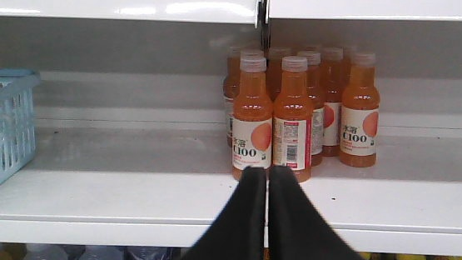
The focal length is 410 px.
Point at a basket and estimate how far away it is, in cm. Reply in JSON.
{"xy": [17, 127], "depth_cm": 65.3}
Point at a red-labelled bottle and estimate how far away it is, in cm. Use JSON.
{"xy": [360, 115], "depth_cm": 68.7}
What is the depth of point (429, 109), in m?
0.850
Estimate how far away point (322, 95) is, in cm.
69.6
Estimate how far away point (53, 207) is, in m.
0.571
